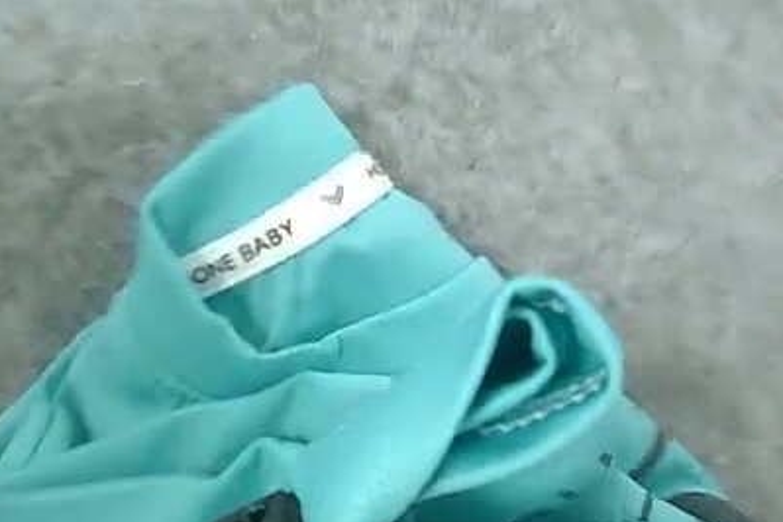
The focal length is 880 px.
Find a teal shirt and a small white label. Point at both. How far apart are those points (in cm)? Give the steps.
Teal shirt: at (452, 415), depth ≈ 12.3 cm
Small white label: at (356, 183), depth ≈ 17.1 cm
Difference across the image ≈ 4.5 cm
Depth difference = 17.1 - 12.3 = 4.8 cm
Total distance = √(difference across the image² + depth difference²) = √(4.5² + 4.8²) = 6.6 cm
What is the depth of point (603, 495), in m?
0.15
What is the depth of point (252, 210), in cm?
16.8
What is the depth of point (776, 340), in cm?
20.9
